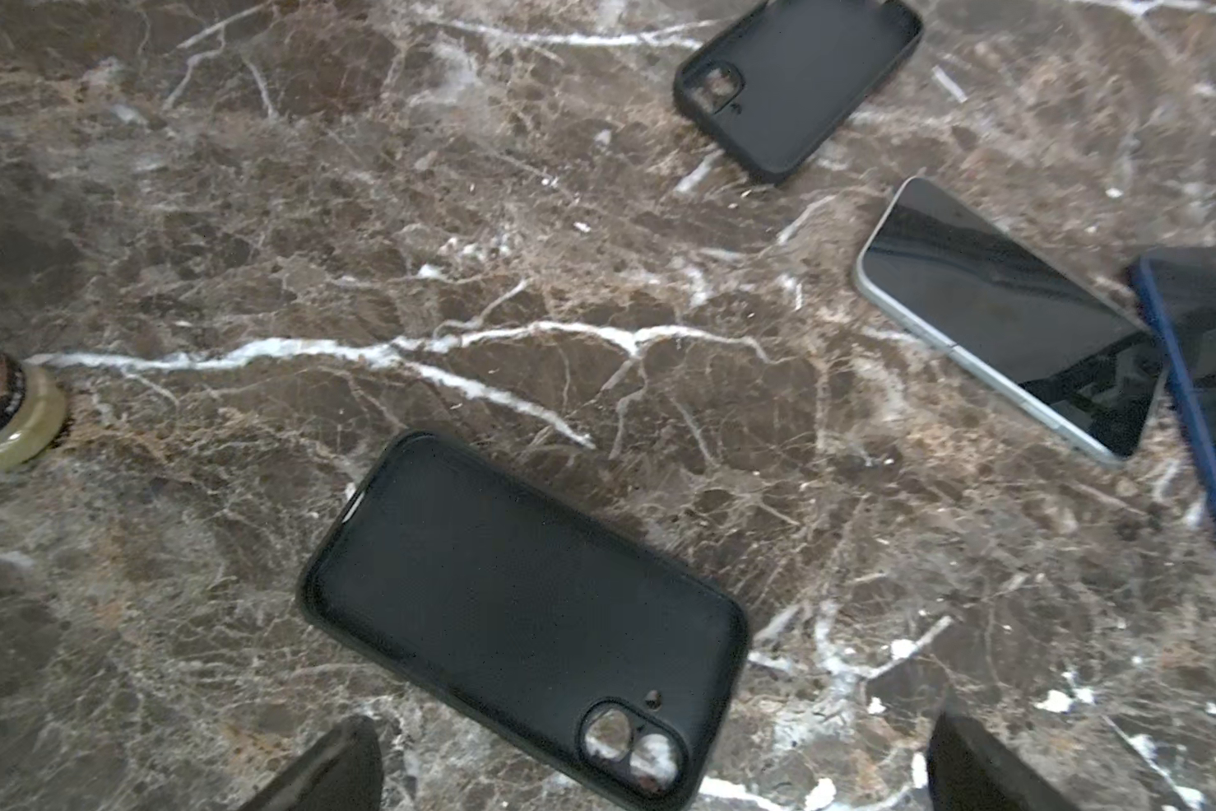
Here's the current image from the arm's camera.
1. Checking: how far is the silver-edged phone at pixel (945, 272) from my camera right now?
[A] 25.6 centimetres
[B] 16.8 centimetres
[A] 25.6 centimetres
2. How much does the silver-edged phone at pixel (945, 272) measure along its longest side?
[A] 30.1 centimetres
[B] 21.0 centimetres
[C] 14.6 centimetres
[C] 14.6 centimetres
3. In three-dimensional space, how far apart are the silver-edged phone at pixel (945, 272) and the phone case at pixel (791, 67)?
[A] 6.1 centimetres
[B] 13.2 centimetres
[B] 13.2 centimetres
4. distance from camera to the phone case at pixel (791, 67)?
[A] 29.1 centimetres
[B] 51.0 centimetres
[A] 29.1 centimetres
